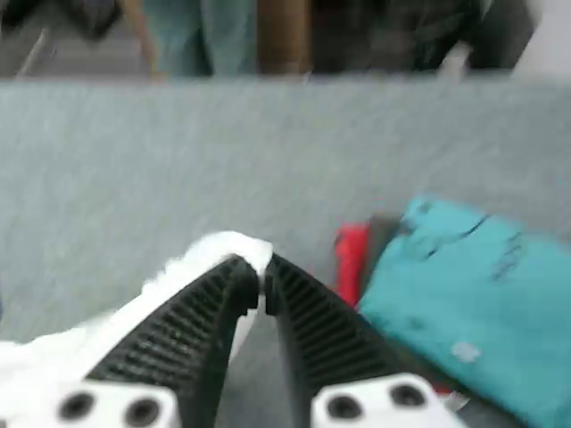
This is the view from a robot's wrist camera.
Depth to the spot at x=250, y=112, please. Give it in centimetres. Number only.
51.0

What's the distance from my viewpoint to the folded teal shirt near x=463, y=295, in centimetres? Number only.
31.6

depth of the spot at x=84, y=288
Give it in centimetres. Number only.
41.8

